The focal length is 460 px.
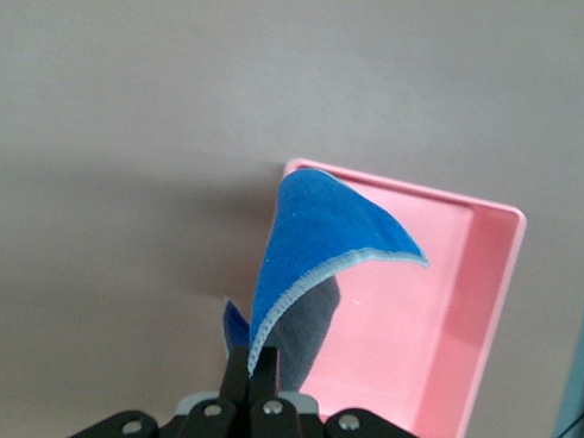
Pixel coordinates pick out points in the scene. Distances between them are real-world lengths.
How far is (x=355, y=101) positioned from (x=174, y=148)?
0.219 m

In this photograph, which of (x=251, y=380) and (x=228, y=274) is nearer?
(x=251, y=380)

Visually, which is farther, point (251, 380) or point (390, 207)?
point (390, 207)

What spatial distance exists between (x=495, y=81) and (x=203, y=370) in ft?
1.628

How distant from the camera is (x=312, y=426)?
11.8 cm

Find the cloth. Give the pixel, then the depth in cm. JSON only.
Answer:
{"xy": [312, 261], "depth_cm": 15.6}

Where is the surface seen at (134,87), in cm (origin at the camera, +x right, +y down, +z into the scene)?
(-18.2, -15.3, 52.5)

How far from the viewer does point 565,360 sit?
0.588 m

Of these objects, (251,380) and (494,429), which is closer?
(251,380)

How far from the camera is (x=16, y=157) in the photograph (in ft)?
1.753

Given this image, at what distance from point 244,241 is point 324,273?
41.1 centimetres

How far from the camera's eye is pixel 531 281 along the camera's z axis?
1.874 ft

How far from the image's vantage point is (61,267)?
0.557m

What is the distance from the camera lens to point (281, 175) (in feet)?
1.788

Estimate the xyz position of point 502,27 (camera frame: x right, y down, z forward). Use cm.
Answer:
(24.3, -22.0, 52.2)

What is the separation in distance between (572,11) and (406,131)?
23.4 cm

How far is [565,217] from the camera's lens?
0.559m

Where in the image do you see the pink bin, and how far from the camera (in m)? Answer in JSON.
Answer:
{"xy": [438, 319], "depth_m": 0.574}

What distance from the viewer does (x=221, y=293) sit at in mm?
566
